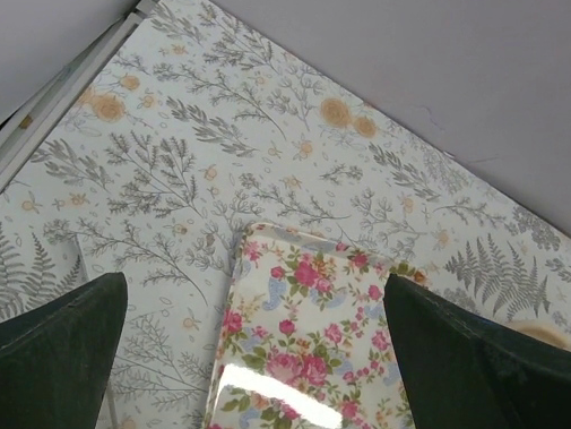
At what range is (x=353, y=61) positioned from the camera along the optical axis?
515 millimetres

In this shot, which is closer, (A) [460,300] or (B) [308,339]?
(B) [308,339]

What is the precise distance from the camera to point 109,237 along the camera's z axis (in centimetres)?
39.7

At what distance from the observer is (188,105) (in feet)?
1.54

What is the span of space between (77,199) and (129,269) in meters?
0.08

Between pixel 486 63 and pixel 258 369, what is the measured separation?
368mm

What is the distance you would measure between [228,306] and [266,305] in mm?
41

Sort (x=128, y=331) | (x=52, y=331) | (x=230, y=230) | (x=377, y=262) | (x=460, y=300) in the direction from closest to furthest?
(x=52, y=331), (x=128, y=331), (x=230, y=230), (x=377, y=262), (x=460, y=300)

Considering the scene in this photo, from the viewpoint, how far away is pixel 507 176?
1.872 ft

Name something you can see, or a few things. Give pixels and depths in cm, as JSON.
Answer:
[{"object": "floral tray", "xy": [303, 397], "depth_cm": 41.0}]

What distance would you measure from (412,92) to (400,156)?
0.08 m

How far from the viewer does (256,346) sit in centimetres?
41.0

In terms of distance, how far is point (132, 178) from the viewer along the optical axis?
16.65 inches

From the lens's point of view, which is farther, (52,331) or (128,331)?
(128,331)

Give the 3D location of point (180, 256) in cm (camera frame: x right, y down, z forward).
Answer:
(-10.0, 4.0, 41.5)

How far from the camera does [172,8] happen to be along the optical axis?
1.644ft

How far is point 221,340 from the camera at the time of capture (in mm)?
389

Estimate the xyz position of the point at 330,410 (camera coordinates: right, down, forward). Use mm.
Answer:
(43, 186, 416)
